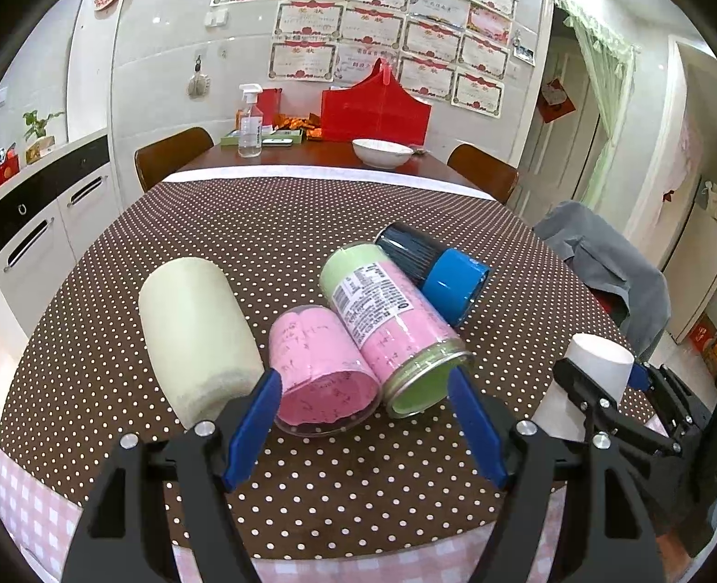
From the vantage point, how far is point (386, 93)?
86.2 centimetres

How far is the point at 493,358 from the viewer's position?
0.803 feet

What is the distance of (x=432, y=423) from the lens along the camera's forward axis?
0.619 feet

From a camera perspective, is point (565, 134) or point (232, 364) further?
point (565, 134)

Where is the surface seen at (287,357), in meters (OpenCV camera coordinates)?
(-0.040, 0.036, 0.152)

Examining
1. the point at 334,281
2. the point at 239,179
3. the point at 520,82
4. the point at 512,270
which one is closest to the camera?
the point at 334,281

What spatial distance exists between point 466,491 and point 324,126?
1113 mm

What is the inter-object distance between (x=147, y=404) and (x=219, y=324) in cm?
10.2

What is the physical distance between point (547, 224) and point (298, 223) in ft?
2.40

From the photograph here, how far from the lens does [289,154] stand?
725mm

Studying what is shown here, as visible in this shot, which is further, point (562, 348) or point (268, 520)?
point (562, 348)

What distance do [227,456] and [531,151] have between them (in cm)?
260.5

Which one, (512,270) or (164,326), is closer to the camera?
(164,326)

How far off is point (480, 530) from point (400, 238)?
257 millimetres

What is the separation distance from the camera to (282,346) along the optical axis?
162 millimetres

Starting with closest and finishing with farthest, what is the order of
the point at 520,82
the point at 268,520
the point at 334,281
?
the point at 268,520 < the point at 334,281 < the point at 520,82

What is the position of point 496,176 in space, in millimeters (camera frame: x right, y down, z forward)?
(481, -407, 856)

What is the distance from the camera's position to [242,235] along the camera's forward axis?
354mm

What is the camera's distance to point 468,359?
0.17 metres

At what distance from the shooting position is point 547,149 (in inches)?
66.72

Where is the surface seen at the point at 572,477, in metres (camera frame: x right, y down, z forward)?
(0.065, 0.056, 0.053)

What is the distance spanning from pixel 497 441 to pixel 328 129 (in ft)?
3.63

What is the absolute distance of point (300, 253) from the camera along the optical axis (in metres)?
0.34
